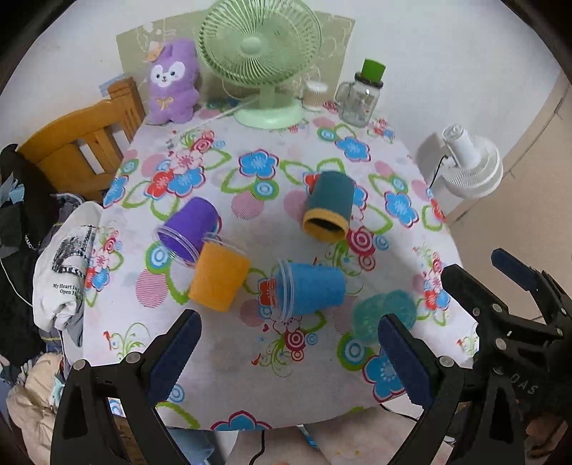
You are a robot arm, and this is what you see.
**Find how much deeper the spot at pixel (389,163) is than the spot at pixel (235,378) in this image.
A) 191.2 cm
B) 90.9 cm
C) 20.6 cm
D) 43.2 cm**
C

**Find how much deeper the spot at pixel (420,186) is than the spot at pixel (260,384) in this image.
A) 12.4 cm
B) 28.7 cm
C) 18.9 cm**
C

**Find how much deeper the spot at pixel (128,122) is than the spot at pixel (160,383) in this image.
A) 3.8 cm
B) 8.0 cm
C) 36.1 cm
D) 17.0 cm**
C

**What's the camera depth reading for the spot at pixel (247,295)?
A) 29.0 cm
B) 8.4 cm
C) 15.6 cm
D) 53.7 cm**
A

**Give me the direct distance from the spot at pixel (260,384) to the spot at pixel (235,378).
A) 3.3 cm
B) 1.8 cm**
A

